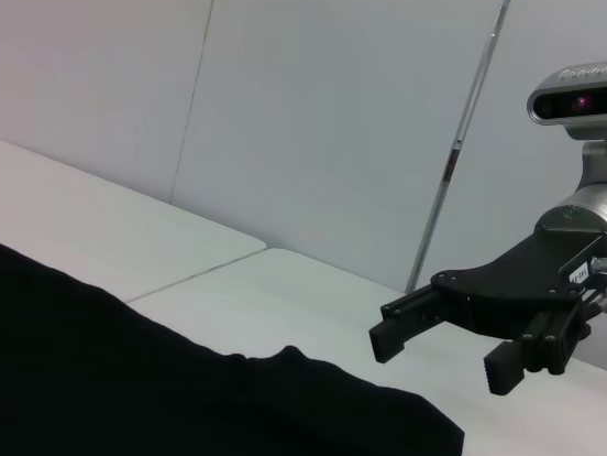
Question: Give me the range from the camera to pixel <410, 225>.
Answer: 86 centimeters

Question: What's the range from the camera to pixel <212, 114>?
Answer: 93 centimeters

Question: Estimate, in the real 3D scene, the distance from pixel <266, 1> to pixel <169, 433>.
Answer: 62 centimeters

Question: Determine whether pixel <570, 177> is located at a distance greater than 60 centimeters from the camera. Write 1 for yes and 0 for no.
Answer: 1

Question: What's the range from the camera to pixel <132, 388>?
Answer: 48 centimeters

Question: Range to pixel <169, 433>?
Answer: 44 centimeters

